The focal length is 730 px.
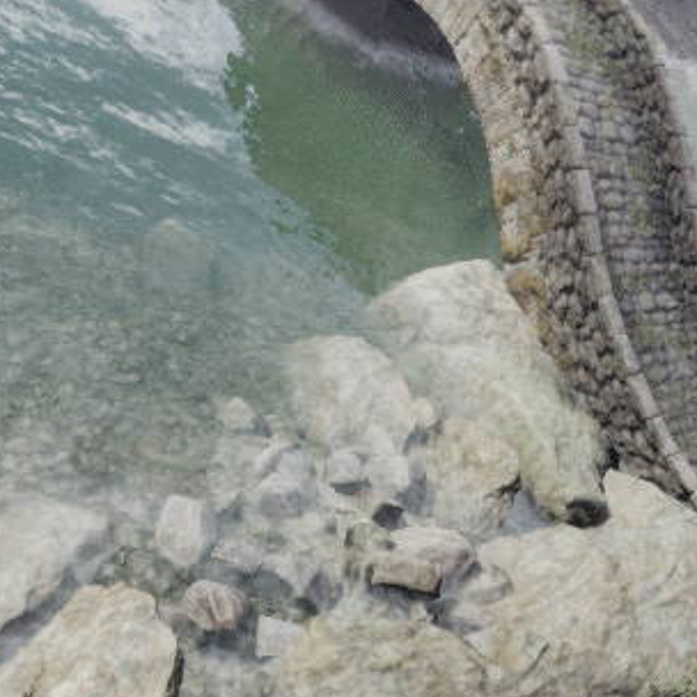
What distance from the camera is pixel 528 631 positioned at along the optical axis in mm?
8003

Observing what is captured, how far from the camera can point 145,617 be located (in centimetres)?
524

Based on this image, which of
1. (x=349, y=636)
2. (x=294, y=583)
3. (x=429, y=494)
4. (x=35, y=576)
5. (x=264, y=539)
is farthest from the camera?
(x=429, y=494)

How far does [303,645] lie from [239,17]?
1550 cm

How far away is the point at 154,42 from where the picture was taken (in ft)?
54.8

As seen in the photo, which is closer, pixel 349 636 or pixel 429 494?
pixel 349 636

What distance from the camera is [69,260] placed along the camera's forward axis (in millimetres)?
11356

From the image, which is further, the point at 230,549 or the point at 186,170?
the point at 186,170

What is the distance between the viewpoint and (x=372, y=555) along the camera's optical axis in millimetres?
8435

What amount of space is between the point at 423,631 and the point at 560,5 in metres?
13.7

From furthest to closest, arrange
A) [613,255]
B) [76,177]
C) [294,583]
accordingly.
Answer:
[613,255]
[76,177]
[294,583]

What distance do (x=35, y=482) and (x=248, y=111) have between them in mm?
10841

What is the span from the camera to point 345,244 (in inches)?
586

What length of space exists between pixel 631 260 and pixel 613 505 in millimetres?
5519

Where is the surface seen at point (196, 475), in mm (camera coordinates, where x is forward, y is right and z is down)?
(8994, -1838, 1607)

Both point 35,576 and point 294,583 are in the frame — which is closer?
point 35,576

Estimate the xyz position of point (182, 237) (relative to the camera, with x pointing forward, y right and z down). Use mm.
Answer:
(12291, -2565, -1625)

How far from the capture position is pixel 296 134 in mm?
17103

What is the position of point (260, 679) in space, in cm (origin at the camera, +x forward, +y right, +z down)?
(694, -88, 331)

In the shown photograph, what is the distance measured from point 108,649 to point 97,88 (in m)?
12.3

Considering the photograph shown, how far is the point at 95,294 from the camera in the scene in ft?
36.1

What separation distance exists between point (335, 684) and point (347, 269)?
883 centimetres

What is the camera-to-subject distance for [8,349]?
952 cm
